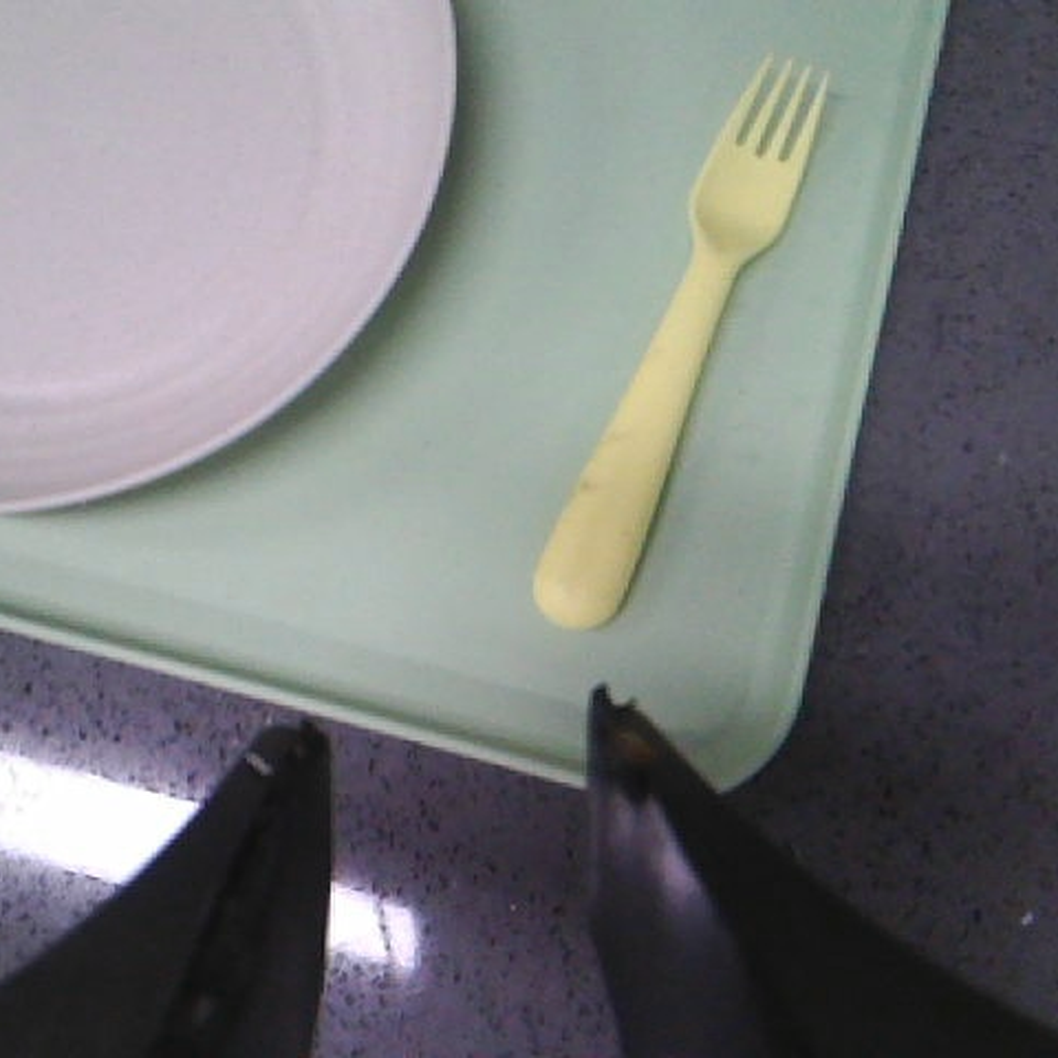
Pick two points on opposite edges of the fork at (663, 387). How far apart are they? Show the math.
Physical size ≈ 16.4 cm
Endpoints: (564, 627), (792, 77)
Apparent size = √((792 - 564)² + (627 - 77)²) = 595 px
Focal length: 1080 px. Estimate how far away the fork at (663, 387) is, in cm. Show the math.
Distance = focal length · physical size / apparent size = 1080 · 16.4 / 595 = 29.8 cm
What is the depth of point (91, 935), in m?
0.07
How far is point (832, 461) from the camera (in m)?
0.27
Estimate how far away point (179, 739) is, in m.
0.27
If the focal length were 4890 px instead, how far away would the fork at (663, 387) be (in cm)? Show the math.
Distance = focal length · physical size / apparent size = 4890 · 16.4 / 595 = 134.8 cm
